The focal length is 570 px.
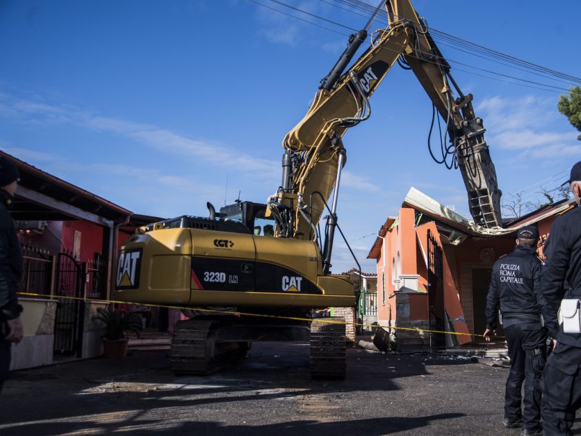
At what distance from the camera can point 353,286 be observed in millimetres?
9058

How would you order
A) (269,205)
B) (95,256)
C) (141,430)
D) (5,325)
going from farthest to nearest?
1. (95,256)
2. (269,205)
3. (141,430)
4. (5,325)

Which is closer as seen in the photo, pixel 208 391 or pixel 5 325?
pixel 5 325

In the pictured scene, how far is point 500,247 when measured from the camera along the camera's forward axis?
16725 mm

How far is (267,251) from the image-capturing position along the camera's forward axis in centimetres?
841

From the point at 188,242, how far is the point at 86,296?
17.5 feet

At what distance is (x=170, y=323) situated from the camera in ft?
54.5

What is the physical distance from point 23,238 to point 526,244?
14.1 m

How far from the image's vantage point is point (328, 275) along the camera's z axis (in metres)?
9.02

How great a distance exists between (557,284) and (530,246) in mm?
2301

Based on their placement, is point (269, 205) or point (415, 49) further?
point (415, 49)

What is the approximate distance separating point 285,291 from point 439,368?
3657mm

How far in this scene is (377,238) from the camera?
2126 centimetres

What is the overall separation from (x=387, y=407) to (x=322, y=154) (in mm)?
5355

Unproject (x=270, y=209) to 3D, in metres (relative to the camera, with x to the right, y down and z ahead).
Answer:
(-0.32, -0.14, 9.20)

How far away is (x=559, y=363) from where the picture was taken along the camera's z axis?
10.9 feet

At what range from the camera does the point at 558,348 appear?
3.38 m

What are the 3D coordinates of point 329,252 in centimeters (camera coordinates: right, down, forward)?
(64, 57, 923)

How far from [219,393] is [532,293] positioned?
3.73m

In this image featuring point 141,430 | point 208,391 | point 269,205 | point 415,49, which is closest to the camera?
point 141,430

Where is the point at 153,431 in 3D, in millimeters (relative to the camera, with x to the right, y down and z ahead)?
(-1159, 1813, 4847)

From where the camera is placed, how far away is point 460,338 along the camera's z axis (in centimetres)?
1414

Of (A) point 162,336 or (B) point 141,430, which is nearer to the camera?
(B) point 141,430
